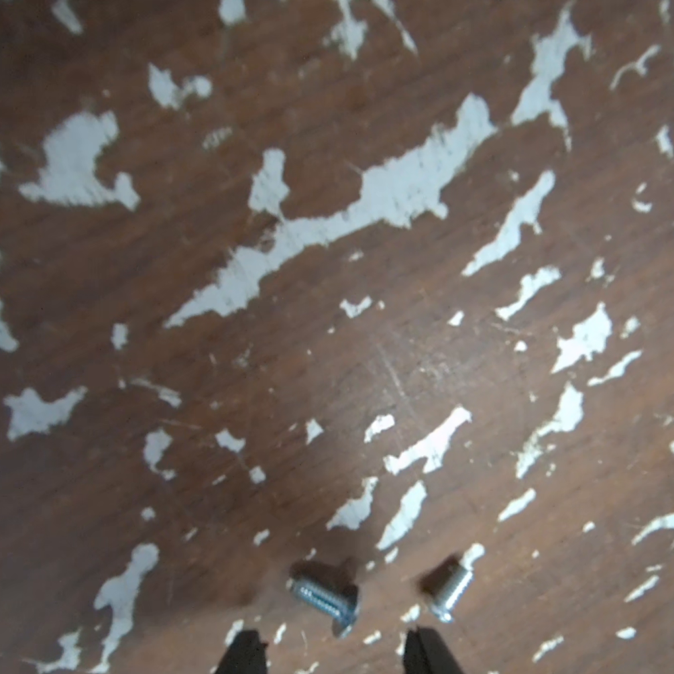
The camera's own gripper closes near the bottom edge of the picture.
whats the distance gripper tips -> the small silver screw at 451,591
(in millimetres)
34 millimeters
